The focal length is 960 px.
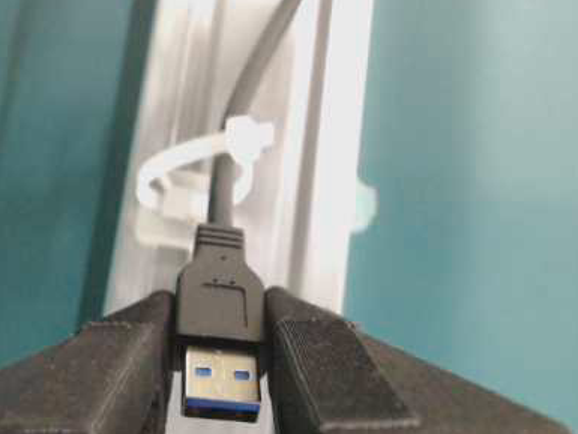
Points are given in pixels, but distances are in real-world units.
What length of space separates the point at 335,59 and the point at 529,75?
0.071 m

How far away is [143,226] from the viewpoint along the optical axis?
24.2 cm

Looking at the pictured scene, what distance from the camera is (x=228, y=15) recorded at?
27.5 centimetres

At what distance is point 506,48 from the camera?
308 millimetres

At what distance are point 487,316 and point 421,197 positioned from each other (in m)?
0.040

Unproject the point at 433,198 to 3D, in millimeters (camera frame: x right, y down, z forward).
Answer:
(43, -5, 287)

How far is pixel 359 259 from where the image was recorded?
0.277m

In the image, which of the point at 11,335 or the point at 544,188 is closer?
the point at 11,335

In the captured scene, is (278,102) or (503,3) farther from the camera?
(503,3)

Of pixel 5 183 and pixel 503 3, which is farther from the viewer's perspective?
pixel 503 3

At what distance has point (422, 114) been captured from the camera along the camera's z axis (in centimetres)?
29.6

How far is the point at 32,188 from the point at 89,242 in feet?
0.076

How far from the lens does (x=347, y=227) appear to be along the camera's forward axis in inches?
10.07

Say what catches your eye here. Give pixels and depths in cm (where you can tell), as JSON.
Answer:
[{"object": "black plug", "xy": [219, 307], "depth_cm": 15.7}, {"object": "ring", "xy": [191, 167]}]

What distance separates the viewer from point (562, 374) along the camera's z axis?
0.273 metres

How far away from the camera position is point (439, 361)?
10.61 inches

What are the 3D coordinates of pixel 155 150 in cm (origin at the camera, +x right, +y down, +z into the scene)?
(-3.5, -1.7, 25.2)

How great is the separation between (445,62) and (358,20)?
40 millimetres
